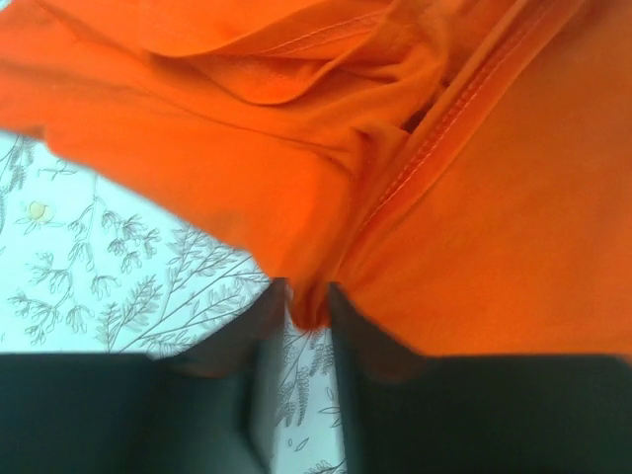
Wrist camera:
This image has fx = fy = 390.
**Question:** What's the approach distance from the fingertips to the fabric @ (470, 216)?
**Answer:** 0.033 m

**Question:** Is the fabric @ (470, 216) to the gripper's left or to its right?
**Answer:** right

